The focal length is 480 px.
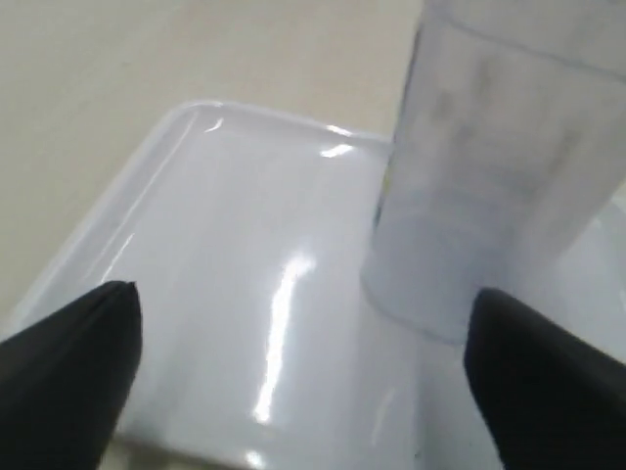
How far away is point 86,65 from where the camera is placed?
0.970 ft

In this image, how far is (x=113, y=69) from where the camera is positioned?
29.5 cm

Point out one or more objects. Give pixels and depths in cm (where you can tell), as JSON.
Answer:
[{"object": "tray", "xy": [226, 246], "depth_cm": 21.4}, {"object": "container", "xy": [499, 166]}]

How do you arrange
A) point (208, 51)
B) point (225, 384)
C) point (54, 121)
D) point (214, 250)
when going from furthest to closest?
point (208, 51), point (54, 121), point (214, 250), point (225, 384)

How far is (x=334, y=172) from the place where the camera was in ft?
0.833

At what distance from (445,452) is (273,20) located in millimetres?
303

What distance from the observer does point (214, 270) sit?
20.5 centimetres

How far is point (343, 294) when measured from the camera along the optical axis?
20.4 centimetres

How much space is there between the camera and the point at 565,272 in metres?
0.225

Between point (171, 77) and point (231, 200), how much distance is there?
0.347ft

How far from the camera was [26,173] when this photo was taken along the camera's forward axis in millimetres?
234

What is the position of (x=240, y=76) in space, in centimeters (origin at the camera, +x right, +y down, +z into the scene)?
(-4.4, -8.5, 30.0)

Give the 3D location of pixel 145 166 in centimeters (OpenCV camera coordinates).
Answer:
(-8.2, -2.3, 23.7)

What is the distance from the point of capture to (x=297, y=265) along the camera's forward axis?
0.693 ft

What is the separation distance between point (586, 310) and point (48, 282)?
0.224 meters

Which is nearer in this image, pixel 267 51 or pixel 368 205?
pixel 368 205

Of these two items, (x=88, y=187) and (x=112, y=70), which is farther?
(x=112, y=70)

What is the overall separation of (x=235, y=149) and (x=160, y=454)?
15.1cm
